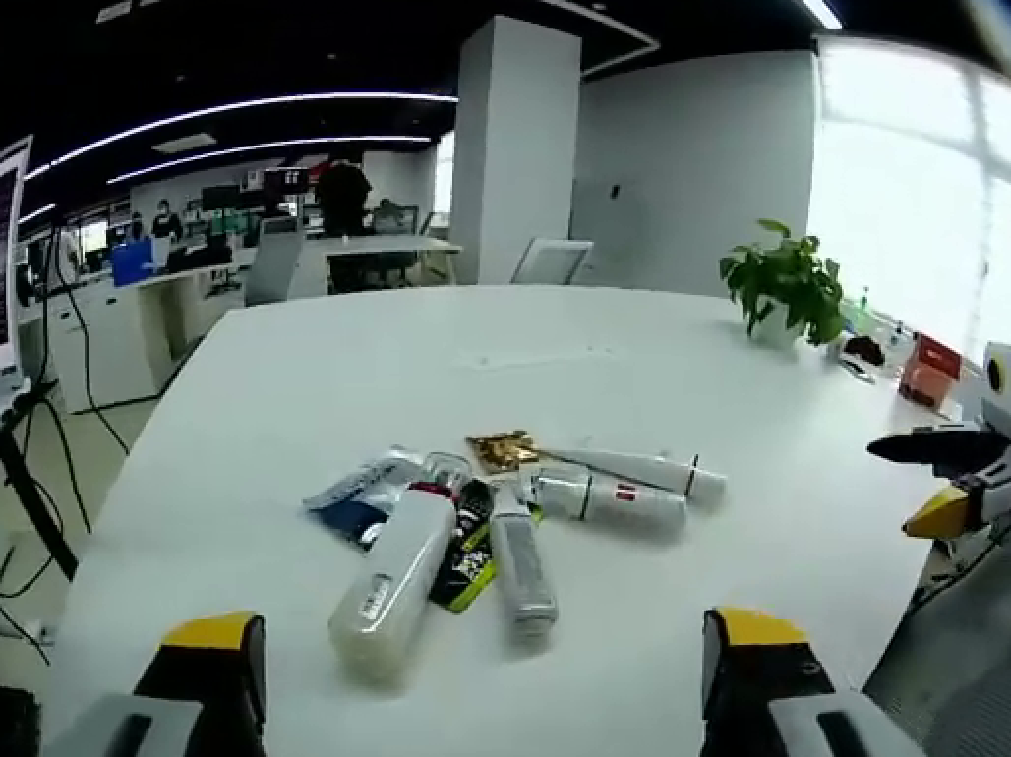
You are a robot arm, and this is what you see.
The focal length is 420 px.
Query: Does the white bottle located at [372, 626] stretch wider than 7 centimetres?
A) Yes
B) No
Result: B) No
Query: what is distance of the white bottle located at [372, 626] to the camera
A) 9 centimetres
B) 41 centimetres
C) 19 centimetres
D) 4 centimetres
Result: C) 19 centimetres
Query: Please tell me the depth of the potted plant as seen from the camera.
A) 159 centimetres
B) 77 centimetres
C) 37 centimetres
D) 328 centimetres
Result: B) 77 centimetres
